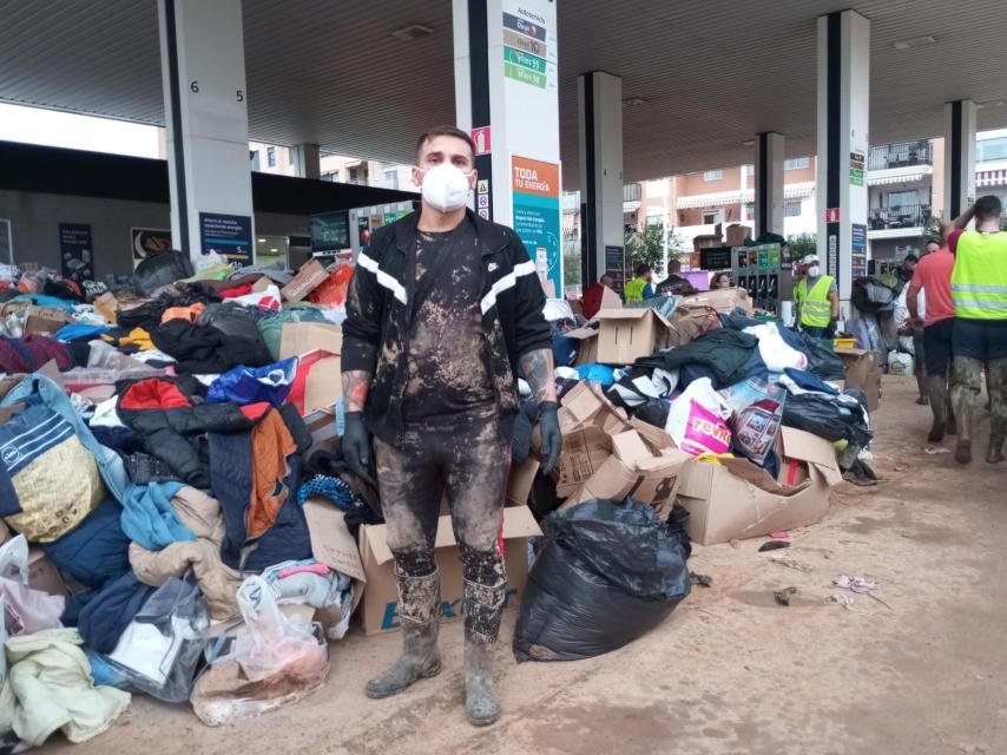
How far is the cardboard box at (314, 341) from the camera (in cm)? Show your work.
Edge pixels: (280, 340), (341, 338)
Actual size ≈ 34.8 cm
Apparent size = sqrt((341 - 280)^2 + (340 - 338)^2) = 61 px
Focal length ≈ 790 px
Distance from the camera = focal length * actual size / apparent size = 790 * 34.8 / 61 = 450.7 cm
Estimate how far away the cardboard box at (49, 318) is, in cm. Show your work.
Edge pixels: (24, 319), (70, 320)
Actual size ≈ 31.1 cm
Apparent size = sqrt((70 - 24)^2 + (320 - 319)^2) = 46 px
Distance from the camera = focal length * actual size / apparent size = 790 * 31.1 / 46 = 534.1 cm
